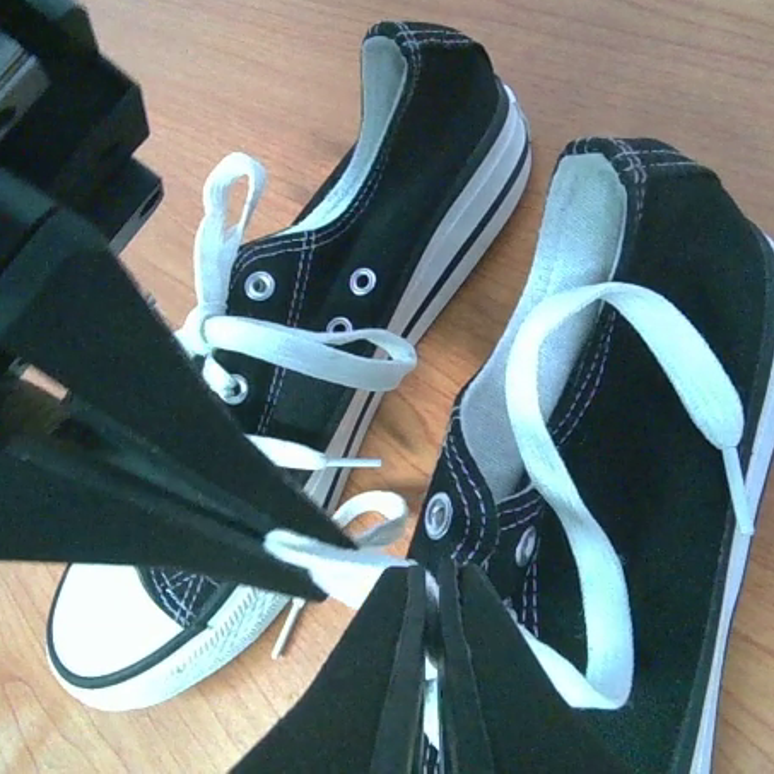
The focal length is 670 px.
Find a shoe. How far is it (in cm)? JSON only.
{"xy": [605, 462], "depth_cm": 15.7}
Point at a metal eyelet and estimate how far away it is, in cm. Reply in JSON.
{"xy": [439, 510], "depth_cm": 14.3}
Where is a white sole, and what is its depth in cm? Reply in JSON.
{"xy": [487, 197], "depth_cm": 22.1}
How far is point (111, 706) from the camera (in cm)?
21.5
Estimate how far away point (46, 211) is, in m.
0.090
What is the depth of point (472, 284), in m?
0.236
